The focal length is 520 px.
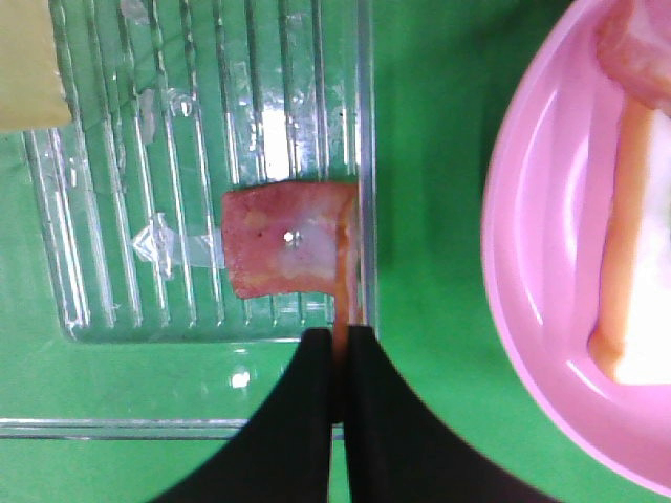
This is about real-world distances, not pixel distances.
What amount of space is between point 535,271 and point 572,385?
44mm

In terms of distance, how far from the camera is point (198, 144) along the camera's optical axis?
0.19m

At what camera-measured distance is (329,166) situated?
7.34 inches

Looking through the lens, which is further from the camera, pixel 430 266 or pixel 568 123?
pixel 430 266

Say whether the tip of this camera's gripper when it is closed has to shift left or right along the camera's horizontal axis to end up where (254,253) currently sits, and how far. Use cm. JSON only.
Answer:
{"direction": "left", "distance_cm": 2.9}

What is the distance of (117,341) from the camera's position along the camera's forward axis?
210 millimetres

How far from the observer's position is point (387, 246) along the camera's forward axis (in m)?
0.19

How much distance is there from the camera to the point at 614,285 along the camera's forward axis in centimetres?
17.6

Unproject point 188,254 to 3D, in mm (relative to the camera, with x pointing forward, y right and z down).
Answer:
(198, -55, 10)

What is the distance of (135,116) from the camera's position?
18.7 cm

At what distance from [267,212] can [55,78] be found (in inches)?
3.43

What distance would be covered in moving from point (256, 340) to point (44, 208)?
95mm

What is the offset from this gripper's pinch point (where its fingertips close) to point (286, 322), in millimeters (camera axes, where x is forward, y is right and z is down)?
(83, -18, 5)

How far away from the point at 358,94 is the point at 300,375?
0.11 m

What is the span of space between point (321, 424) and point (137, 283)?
14.4 cm

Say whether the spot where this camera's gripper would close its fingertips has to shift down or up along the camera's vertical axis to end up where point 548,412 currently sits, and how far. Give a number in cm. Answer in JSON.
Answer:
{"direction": "down", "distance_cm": 2.9}

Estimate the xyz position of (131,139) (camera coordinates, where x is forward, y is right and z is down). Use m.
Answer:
(0.189, -0.073, -0.032)

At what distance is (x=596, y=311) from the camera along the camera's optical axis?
0.619ft

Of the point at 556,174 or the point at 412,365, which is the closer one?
the point at 556,174

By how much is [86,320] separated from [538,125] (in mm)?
184

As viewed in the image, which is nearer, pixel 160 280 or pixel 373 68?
pixel 373 68

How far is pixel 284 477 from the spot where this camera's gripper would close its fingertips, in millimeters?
57

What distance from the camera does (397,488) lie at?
61 mm

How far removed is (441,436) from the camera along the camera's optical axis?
0.245 feet

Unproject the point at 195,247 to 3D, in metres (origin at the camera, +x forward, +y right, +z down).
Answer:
(0.197, -0.052, 0.007)
